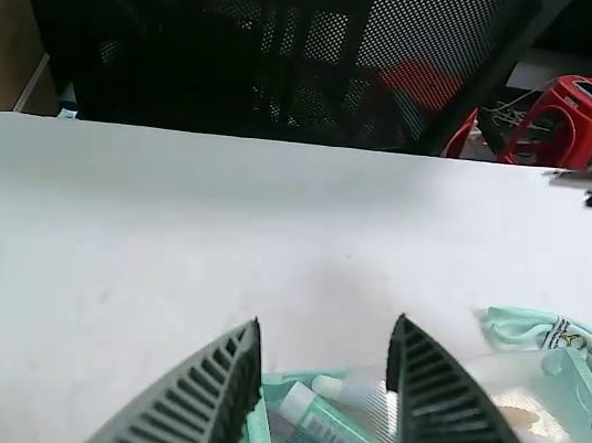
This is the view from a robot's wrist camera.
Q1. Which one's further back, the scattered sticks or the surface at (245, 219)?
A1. can't see any scattered sticks

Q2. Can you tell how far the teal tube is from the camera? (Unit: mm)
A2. 255 mm

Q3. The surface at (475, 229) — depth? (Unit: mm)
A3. 415 mm

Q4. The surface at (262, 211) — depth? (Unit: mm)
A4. 387 mm

